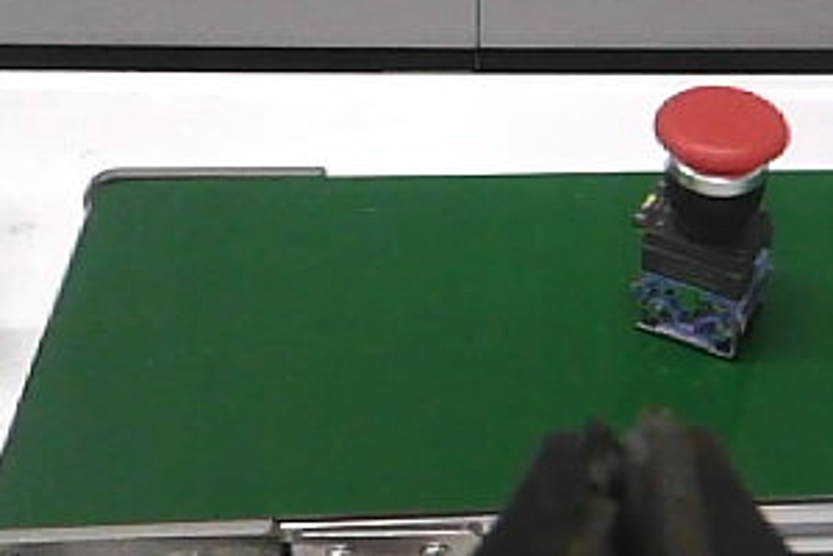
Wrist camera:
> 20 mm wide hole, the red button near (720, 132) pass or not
no
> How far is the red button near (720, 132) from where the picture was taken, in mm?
The red button near (720, 132) sits 380 mm from the camera.
